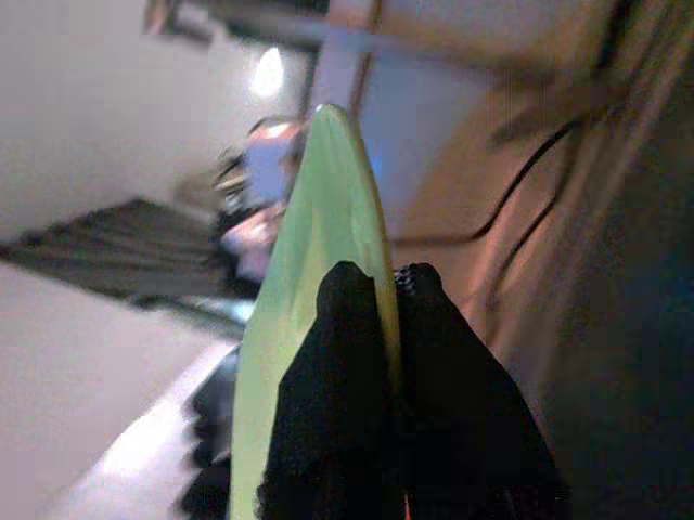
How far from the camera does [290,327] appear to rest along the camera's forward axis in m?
0.191

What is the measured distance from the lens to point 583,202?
1.026 ft

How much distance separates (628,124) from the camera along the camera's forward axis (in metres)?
0.285

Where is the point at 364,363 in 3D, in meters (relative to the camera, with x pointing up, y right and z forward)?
(-0.016, 0.003, 0.063)

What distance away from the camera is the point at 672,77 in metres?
0.263

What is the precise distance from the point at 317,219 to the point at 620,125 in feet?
0.811

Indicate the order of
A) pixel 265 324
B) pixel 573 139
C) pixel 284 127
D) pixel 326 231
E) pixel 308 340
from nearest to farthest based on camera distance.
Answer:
1. pixel 308 340
2. pixel 326 231
3. pixel 265 324
4. pixel 573 139
5. pixel 284 127

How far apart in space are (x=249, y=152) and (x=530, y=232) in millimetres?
260

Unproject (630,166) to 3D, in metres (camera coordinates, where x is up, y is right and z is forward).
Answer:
(0.056, 0.187, 0.284)

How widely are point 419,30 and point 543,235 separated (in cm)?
20.3

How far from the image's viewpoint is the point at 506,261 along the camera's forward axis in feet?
1.326

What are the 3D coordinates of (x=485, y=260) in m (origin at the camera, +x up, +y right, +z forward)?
(-0.008, 0.134, 0.419)

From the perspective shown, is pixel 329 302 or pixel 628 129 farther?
pixel 628 129

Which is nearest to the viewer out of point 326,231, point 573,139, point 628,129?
point 326,231

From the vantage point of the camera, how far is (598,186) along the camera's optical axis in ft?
0.988

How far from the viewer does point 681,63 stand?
25.9cm

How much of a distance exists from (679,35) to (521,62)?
113 millimetres

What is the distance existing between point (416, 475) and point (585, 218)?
29.8cm

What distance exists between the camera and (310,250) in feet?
0.559

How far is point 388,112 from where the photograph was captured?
1.273ft

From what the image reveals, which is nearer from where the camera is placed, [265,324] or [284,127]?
[265,324]

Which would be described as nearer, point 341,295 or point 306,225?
point 341,295
